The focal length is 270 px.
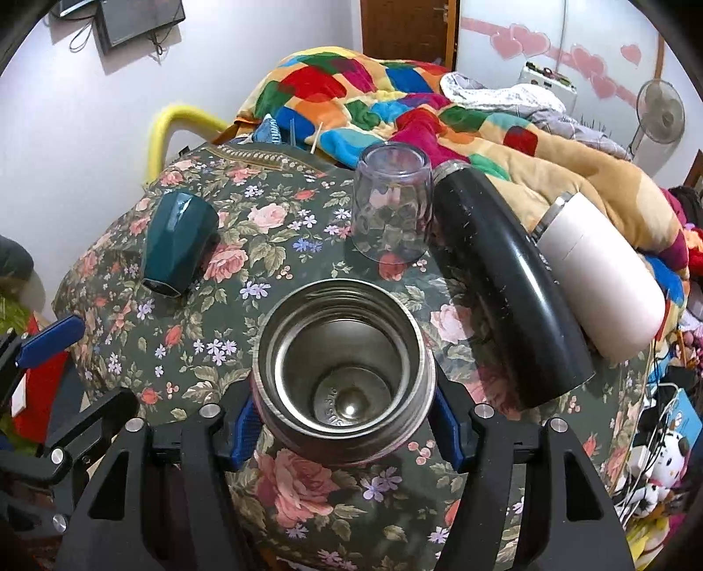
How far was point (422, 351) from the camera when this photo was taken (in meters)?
0.08

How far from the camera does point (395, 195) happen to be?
0.18 m

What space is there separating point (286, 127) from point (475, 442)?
612mm

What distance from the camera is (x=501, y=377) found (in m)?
0.17

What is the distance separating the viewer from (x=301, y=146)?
49.7 centimetres

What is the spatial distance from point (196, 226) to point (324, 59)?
71.3 cm

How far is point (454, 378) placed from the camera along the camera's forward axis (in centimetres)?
17.5

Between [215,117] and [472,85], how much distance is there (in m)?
1.19

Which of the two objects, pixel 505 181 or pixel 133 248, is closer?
pixel 133 248

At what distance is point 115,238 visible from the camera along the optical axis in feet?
1.16

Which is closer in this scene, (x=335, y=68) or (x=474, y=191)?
(x=474, y=191)

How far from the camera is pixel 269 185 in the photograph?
31.1cm

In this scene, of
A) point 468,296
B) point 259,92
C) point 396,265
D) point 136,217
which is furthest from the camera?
point 259,92

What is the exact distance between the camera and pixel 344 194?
0.28 metres

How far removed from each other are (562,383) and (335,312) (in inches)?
5.30

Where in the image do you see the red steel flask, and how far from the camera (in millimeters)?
(342, 374), 104 millimeters

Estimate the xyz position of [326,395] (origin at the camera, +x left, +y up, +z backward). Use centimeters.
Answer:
(0.7, -4.1, -10.2)

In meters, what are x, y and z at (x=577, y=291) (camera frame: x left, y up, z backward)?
(-0.179, -0.001, -0.151)

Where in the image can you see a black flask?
[504, 290]

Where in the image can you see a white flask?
[602, 281]
